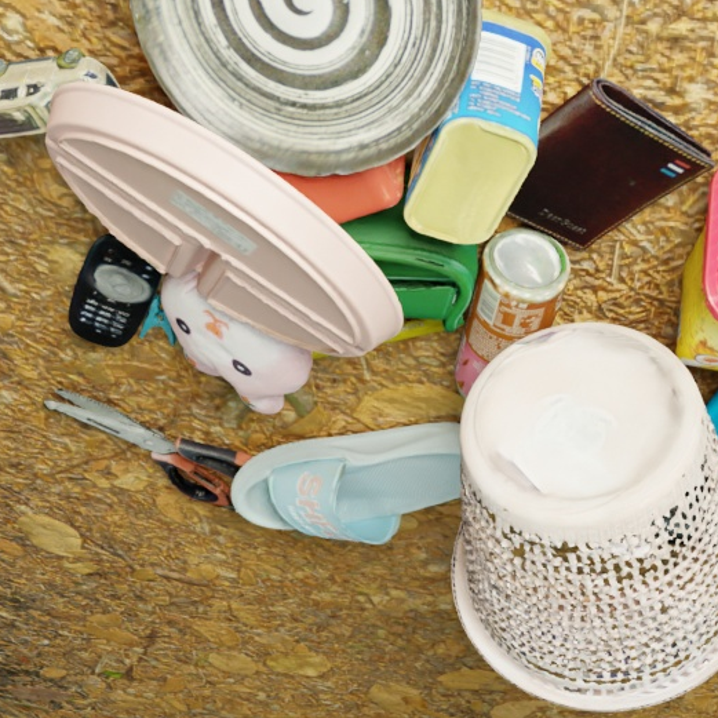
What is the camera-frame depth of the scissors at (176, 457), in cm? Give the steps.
Opposite edges: (45, 405), (237, 473)
Physical size across the line of sight ≈ 17.6 cm
Size in the image = sqrt((237 - 45)^2 + (473 - 405)^2) = 204 px
Focal length ≈ 1260 px
Distance from the camera = focal length * physical size / size in the image = 1260 * 17.6 / 204 = 108.7 cm
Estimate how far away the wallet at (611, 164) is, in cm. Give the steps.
Opposite edges: (509, 214), (664, 116)
Physical size across the line of sight ≈ 11.0 cm
Size in the image = sqrt((664 - 509)^2 + (214 - 116)^2) = 183 px
Distance from the camera = focal length * physical size / size in the image = 1260 * 11.0 / 183 = 75.7 cm
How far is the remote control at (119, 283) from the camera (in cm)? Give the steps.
Opposite edges: (132, 251), (90, 342)
Physical size across the line of sight ≈ 7.1 cm
Size in the image = sqrt((132 - 90)^2 + (342 - 251)^2) = 100 px
Distance from the camera = focal length * physical size / size in the image = 1260 * 7.1 / 100 = 89.5 cm
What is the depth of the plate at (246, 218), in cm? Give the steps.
Opposite edges: (50, 108), (392, 335)
Physical size across the line of sight ≈ 23.2 cm
Size in the image = sqrt((392 - 50)^2 + (335 - 108)^2) = 410 px
Distance from the camera = focal length * physical size / size in the image = 1260 * 23.2 / 410 = 71.3 cm
